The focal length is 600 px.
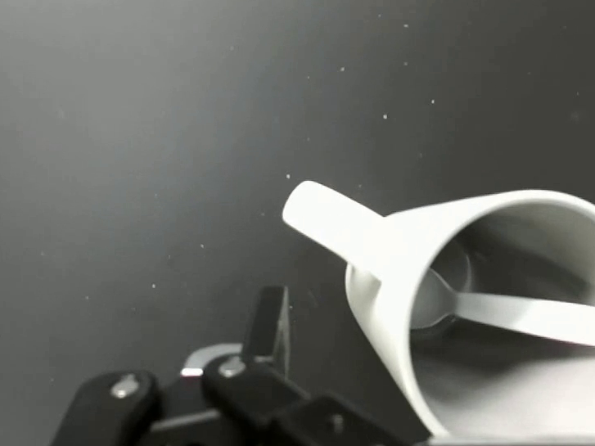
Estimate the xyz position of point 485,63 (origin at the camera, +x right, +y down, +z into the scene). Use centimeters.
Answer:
(9.6, -8.2, 30.3)

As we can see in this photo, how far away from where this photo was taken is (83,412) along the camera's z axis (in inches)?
4.03

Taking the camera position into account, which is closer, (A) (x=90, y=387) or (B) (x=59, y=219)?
(A) (x=90, y=387)

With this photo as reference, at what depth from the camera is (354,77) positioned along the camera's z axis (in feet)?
0.973

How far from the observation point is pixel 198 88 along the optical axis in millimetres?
289

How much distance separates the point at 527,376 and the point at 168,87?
203mm

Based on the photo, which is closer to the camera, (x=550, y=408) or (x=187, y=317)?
(x=550, y=408)

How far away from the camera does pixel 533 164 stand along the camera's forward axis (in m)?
0.309

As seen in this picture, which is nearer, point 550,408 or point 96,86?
point 550,408

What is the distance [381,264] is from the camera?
0.189m

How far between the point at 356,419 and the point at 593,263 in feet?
0.461

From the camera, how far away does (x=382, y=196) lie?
0.301 metres

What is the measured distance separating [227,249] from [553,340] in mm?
153

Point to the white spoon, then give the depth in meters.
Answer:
(525, 317), 0.213 meters

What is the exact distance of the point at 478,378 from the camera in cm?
23.8

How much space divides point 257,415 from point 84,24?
0.780ft

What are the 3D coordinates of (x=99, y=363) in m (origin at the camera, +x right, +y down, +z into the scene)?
(-0.093, 0.067, 0.290)

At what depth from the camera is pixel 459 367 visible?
0.826 feet
